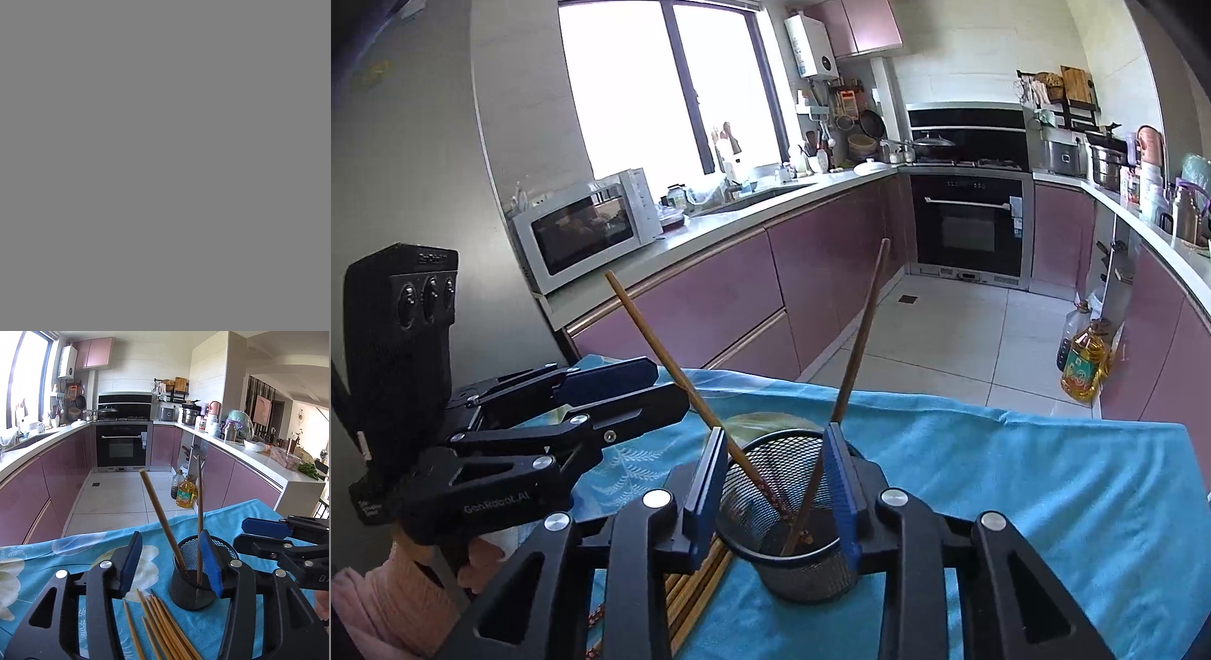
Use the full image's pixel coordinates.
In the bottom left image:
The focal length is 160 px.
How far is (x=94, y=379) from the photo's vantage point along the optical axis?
73.65 inches

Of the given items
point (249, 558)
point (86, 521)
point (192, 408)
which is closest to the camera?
point (249, 558)

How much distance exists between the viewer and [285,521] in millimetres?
130

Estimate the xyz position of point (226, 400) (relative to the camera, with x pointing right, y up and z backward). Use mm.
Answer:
(691, 1067, -1424)

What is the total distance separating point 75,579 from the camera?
6.7cm

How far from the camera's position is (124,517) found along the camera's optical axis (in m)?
1.484

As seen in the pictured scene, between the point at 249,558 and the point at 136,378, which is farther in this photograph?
the point at 136,378

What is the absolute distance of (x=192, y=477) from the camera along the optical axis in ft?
5.906

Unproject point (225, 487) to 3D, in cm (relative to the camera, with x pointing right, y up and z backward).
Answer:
(44.0, 6.2, -107.5)

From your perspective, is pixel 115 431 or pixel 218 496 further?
pixel 115 431

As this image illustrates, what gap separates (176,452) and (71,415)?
1.848 m

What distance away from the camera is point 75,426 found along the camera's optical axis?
144.1 centimetres

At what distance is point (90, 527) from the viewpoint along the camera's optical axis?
4.249ft

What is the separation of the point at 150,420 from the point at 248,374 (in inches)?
99.02

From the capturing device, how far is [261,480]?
69.8cm

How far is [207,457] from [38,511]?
1.369 meters

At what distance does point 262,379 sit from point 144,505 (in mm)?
3750
